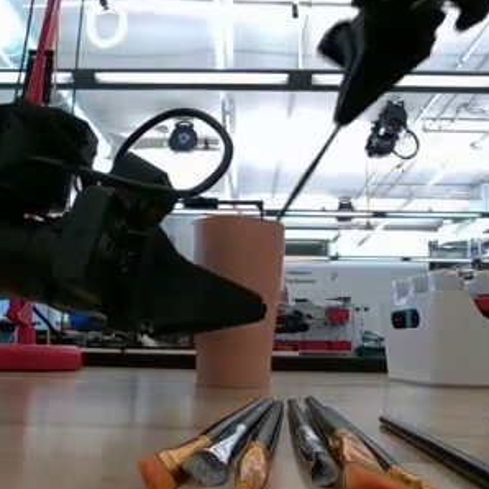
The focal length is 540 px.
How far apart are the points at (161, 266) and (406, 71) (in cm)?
23.9
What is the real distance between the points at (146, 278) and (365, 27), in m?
0.245
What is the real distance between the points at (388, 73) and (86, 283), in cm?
28.3
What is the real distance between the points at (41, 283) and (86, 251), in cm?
9.3
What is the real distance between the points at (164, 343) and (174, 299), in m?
0.093
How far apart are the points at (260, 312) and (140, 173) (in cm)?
12.1
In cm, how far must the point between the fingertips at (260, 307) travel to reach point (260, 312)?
1.1
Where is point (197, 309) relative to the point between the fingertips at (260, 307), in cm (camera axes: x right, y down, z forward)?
-3.8, 0.0, -1.9
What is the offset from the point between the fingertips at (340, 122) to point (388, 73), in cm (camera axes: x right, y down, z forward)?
3.3, -3.2, -1.5
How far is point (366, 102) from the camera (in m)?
0.409
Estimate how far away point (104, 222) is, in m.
0.268
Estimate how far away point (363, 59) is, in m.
0.397
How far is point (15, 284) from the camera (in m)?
0.352
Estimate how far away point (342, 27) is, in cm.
46.5
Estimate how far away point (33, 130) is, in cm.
35.9
